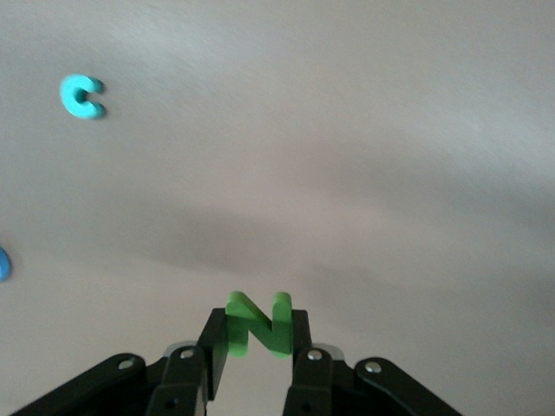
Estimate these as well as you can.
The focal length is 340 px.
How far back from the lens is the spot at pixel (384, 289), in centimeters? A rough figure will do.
22 centimeters

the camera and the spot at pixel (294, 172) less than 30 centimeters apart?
yep

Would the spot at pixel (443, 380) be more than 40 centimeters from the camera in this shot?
nope

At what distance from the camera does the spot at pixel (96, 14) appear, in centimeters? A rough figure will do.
19 centimeters

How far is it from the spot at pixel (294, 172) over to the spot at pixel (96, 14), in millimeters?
146 millimeters

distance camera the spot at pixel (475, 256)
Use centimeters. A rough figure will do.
21 centimeters

